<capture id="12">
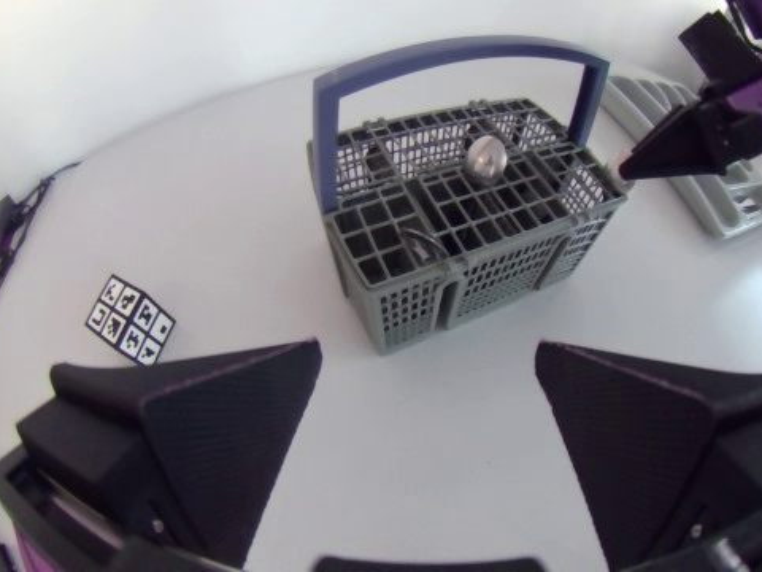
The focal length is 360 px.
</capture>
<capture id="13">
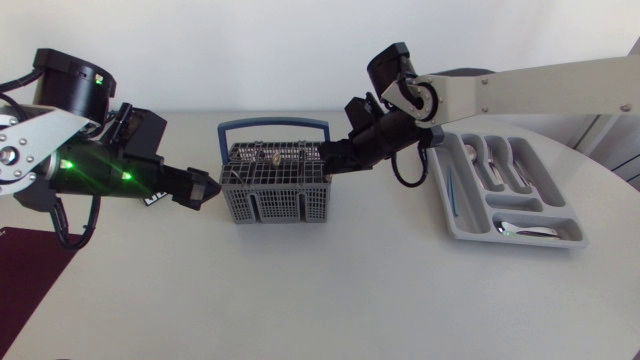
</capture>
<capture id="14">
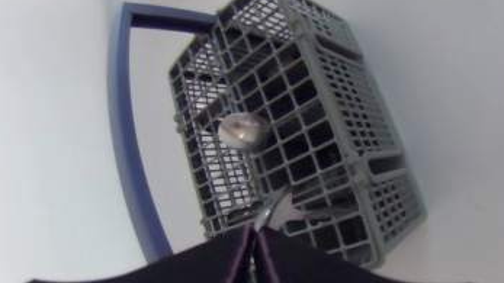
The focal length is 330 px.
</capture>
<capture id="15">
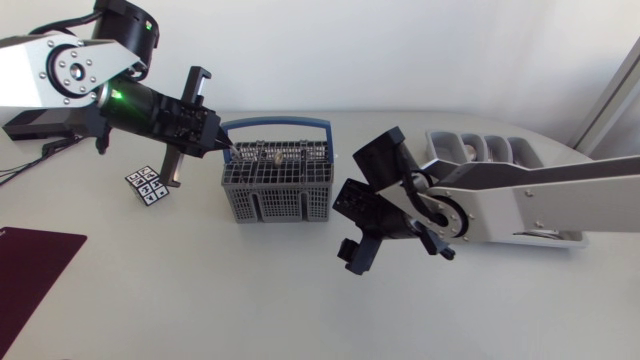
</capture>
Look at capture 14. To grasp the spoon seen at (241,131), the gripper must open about 3 cm.
